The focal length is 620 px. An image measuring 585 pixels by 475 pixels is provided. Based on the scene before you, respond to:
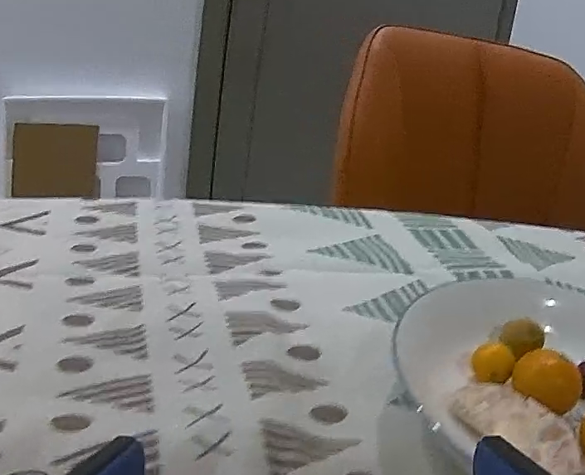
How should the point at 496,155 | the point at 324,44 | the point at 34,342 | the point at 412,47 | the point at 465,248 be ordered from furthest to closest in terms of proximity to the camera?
the point at 324,44 > the point at 496,155 > the point at 412,47 > the point at 465,248 > the point at 34,342

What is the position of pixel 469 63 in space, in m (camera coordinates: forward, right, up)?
(0.810, 0.242, 0.245)

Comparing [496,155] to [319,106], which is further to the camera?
[319,106]

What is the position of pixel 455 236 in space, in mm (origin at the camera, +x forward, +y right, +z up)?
(531, 143, 2)

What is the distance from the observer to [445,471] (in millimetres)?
265

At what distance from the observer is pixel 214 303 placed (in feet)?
1.212

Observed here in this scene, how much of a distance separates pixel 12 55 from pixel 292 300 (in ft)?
4.851

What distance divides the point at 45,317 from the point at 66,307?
0.65 inches

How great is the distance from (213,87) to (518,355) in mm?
1458

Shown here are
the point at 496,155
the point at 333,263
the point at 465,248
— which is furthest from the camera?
the point at 496,155

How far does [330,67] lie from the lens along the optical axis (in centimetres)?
168.9

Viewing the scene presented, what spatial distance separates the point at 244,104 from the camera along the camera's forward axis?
5.556 feet

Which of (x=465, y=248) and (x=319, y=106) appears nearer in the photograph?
(x=465, y=248)

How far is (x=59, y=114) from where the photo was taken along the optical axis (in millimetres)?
1582

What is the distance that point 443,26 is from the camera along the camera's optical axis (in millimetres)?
1684

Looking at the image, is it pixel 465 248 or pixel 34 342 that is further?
pixel 465 248

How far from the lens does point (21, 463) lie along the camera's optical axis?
0.232 metres

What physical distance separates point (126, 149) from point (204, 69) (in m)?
0.307

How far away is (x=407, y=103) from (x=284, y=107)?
100.7cm

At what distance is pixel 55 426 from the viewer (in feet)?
0.839

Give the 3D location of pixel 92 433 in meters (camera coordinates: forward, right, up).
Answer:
(0.255, -0.090, -0.086)

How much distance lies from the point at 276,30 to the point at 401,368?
1487mm

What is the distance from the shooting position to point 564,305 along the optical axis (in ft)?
1.199
